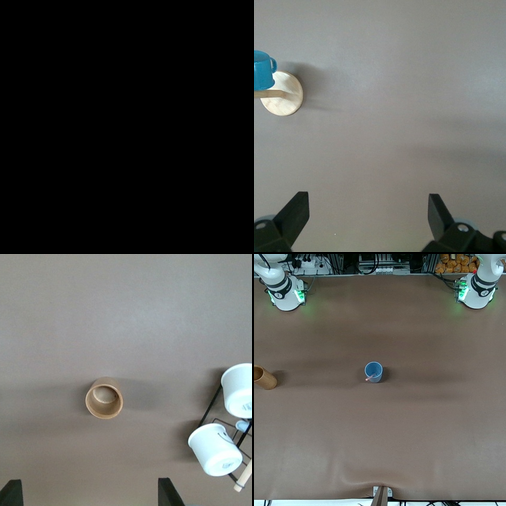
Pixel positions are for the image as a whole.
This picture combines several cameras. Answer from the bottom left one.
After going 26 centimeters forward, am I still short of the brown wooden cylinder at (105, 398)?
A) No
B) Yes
B) Yes
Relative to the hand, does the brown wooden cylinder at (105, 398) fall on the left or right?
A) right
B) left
A) right
